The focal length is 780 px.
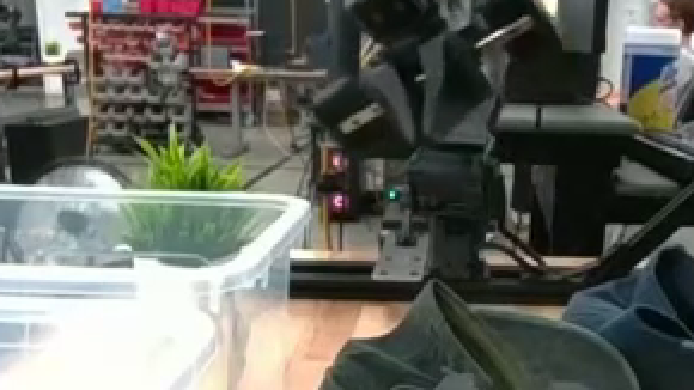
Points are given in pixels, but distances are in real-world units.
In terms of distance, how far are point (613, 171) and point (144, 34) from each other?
10.605 ft

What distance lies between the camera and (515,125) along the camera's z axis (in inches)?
34.73

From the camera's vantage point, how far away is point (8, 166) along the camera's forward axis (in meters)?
3.27

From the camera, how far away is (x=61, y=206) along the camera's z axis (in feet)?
1.64

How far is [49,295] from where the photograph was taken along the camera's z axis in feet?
1.18

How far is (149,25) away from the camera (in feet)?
12.44

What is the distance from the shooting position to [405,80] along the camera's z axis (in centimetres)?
59.2

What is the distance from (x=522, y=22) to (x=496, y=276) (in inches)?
11.06

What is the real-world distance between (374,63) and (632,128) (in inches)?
15.89

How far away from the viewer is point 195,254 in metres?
0.49

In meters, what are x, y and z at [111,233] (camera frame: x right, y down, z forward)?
(-0.142, 0.025, 0.499)

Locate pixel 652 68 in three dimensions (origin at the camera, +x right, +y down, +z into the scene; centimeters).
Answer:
(46.8, -19.5, 116.1)

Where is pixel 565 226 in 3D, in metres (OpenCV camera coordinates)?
(0.260, 0.036, 0.896)

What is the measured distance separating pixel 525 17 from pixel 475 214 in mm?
219

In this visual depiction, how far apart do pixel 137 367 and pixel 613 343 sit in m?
0.34

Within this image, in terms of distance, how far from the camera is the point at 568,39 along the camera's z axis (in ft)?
3.17

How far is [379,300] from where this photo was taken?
2.350 ft
